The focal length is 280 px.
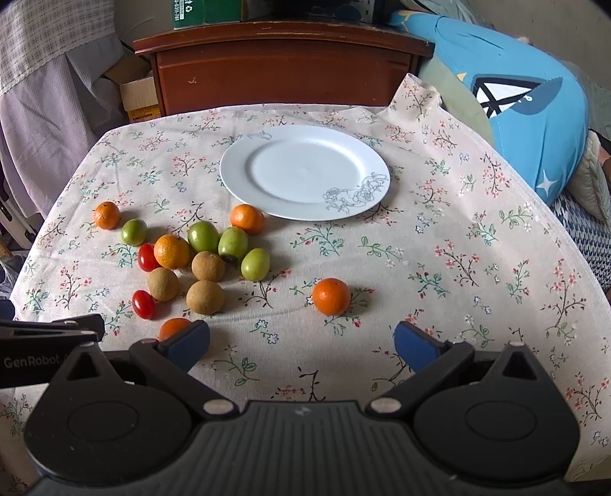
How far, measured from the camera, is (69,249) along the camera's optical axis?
0.819 feet

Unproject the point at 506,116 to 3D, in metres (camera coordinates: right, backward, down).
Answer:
(0.229, -0.227, -0.156)

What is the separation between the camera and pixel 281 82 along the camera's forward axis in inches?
16.29

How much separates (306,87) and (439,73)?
8.87 inches

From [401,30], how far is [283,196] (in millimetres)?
460

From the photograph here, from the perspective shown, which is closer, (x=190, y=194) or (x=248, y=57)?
(x=190, y=194)

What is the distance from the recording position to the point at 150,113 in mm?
536

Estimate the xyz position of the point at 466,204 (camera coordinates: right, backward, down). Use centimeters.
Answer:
(21.7, -32.3, -6.8)

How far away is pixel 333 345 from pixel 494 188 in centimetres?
25.2

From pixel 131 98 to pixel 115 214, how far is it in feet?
1.366

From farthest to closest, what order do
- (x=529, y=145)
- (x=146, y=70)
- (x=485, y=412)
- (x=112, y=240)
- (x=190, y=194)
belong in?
(x=146, y=70), (x=190, y=194), (x=112, y=240), (x=529, y=145), (x=485, y=412)

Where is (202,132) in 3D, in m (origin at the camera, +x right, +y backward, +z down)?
(-0.157, -0.402, -0.197)

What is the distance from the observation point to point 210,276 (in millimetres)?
227

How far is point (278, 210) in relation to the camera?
0.275 meters

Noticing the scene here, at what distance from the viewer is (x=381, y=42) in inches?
13.46

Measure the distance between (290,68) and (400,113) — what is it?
8.02 inches

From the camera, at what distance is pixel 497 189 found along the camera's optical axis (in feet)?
0.857

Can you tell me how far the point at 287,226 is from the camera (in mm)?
281

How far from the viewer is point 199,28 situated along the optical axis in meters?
0.304

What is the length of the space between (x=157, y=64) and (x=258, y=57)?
176mm

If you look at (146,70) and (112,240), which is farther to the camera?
(146,70)

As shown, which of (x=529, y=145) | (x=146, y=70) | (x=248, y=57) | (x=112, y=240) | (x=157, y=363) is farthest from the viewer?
(x=146, y=70)

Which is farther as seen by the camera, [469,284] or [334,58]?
[334,58]
